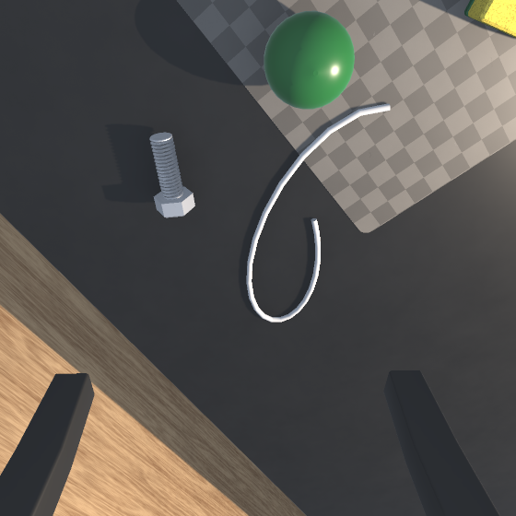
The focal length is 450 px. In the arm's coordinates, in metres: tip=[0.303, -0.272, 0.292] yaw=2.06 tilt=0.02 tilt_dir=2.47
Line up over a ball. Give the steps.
Ball: at (309, 60)
Where the gripper would land: (233, 95)
Gap right in the picture ≈ 0.050 m
Gap up in the picture ≈ 0.041 m
Picture right, in the arm's axes = (cos(yaw), sin(yaw)) = (cos(2.06), sin(2.06)) = (-0.470, 0.883)
Picture up, in the arm's axes = (-sin(yaw), cos(yaw)) = (-0.883, -0.470)
Move = gap right × picture right + gap up × picture up = 0.050 × (-0.470, 0.883) + 0.041 × (-0.883, -0.470) = (-0.060, 0.025) m
Goal = tip + move = (0.303, -0.272) + (-0.060, 0.025) = (0.243, -0.247) m
Length of the move = √((-0.060)² + 0.025²) = 0.065 m
Lined up to begin with (within 0.02 m)? 0.065 ≥ 0.02, so no
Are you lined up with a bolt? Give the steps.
Bolt: at (170, 179)
Where the gripper would land: (233, 95)
Gap right in the picture ≈ -0.057 m
Gap up in the picture ≈ -0.066 m
Picture right, in the arm's axes = (cos(yaw), sin(yaw)) = (cos(2.06), sin(2.06)) = (-0.470, 0.883)
Picture up, in the arm's axes = (-sin(yaw), cos(yaw)) = (-0.883, -0.470)
Move = gap right × picture right + gap up × picture up = -0.057 × (-0.470, 0.883) + (-0.066) × (-0.883, -0.470) = (0.085, -0.019) m
Goal = tip + move = (0.303, -0.272) + (0.085, -0.019) = (0.388, -0.291) m
Length of the move = √(0.085² + (-0.019)²) = 0.087 m
Lined up (within 0.02 m)? 0.087 ≥ 0.02, so no
